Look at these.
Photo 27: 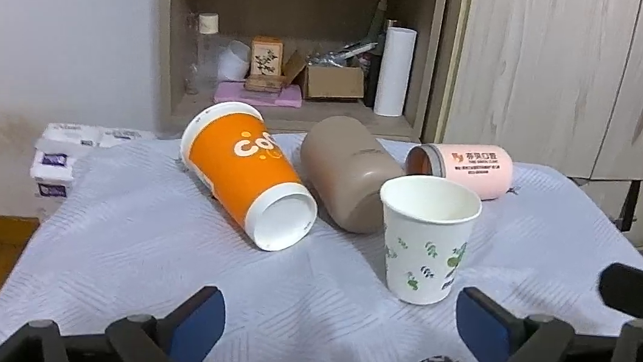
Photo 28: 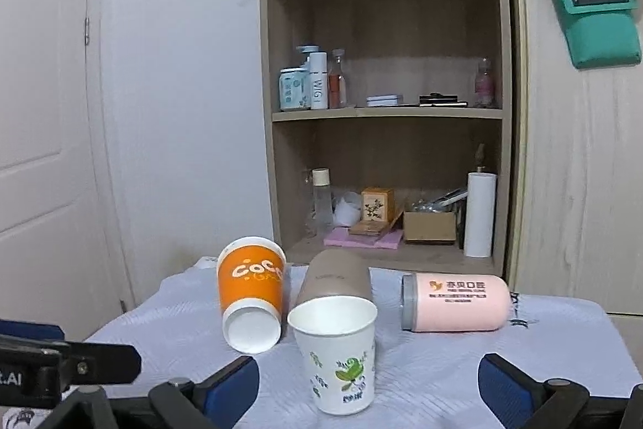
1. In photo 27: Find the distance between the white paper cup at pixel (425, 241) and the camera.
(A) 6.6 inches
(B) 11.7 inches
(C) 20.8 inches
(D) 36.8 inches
(B) 11.7 inches
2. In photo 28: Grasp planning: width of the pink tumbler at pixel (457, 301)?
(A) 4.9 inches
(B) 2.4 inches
(B) 2.4 inches
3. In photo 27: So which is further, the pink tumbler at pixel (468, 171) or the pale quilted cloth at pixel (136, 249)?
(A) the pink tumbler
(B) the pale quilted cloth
(A) the pink tumbler
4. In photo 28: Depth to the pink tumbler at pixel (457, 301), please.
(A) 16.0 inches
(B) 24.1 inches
(A) 16.0 inches
